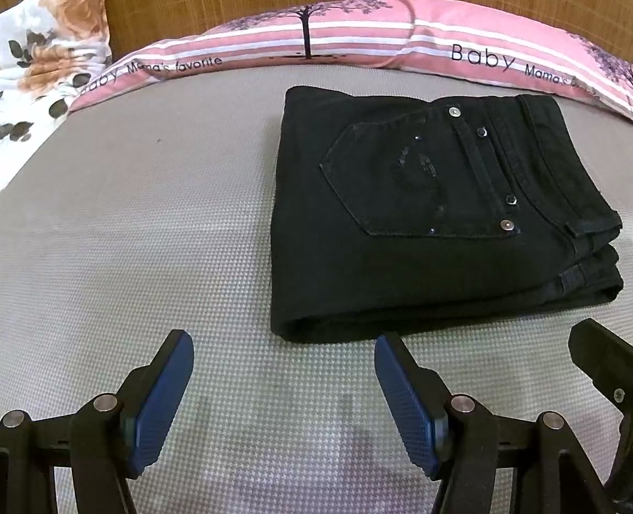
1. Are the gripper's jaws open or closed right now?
Open
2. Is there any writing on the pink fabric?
Yes
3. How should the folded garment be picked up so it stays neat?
Support it from underneath, keeping the folds together
4. Please estimate how far point (52,327) lies from the floral pillow at (23,85). I need it in centimetres. Answer in a sentence.
Measured point to point, point (52,327) and the floral pillow at (23,85) are 59.2 centimetres apart.
